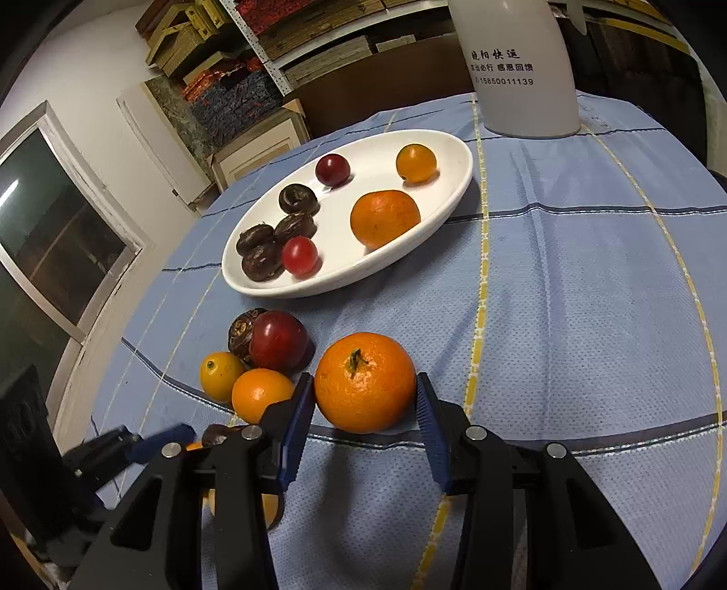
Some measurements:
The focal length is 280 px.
distance camera the spot at pixel <276, 509>
[millimeters]
Answer: 115 millimetres
distance camera the spot at pixel <413, 140>
[millimeters]
Answer: 270 millimetres
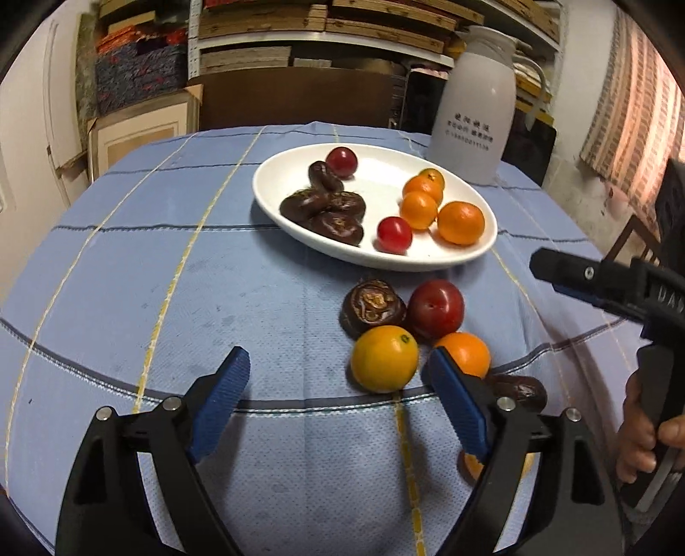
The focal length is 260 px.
distance camera the spot at pixel <477, 227>
[millimeters]
Answer: 210 millimetres
distance camera the spot at pixel <345, 72>
[millimeters]
Answer: 845 millimetres
